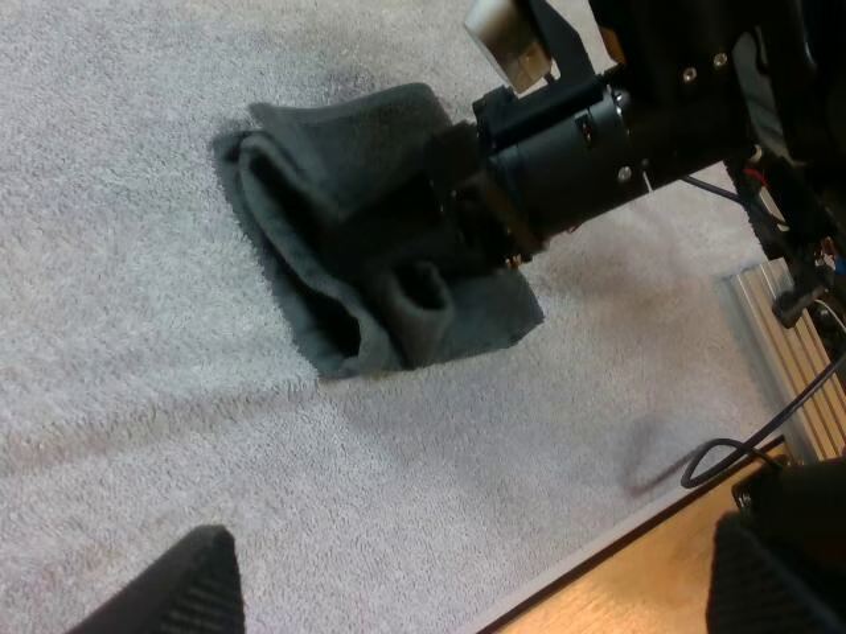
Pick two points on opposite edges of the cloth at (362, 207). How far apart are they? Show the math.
Real size ~ 15.3 cm
Endpoints: (316, 108), (436, 362)
Size in the image = sqrt((436 - 316)**2 + (362 - 108)**2) = 281 px
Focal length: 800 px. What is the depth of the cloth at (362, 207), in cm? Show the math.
Distance = focal length * real size / size in the image = 800 * 15.3 / 281 = 43.6 cm
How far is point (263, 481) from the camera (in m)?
0.36
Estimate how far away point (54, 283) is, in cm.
33.6
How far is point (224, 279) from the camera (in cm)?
38.1
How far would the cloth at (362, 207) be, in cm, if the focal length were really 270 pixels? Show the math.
Distance = focal length * real size / size in the image = 270 * 15.3 / 281 = 14.7 cm
